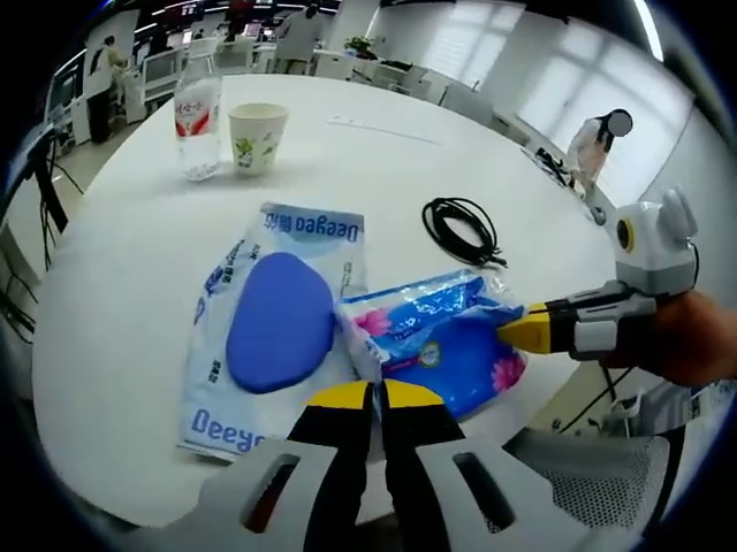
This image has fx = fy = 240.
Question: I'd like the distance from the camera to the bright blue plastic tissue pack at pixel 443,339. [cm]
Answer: Around 15.6 cm

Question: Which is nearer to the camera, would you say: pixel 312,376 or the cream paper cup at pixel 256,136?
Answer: Pixel 312,376

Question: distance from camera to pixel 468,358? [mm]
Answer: Around 157 mm

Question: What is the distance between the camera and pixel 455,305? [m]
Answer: Around 0.180 m

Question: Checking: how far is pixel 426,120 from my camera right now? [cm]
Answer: Around 67.7 cm

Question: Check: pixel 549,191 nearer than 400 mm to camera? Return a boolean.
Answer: False

